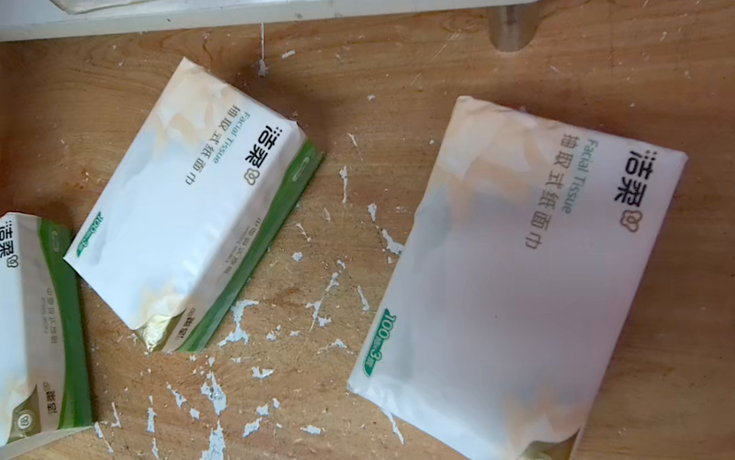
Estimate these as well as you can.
The spot at (479, 93) lies at roughly 27.9 cm from the camera.
Between the spot at (446, 42) and the spot at (53, 186), the more distant from the lens is the spot at (53, 186).
The spot at (663, 193) and the spot at (137, 431) differ in depth, and the closer of them is the spot at (663, 193).
The camera is separated from the spot at (263, 229) by 27.4 cm.
The distance between the lens and the spot at (269, 284) is 28.8 cm.
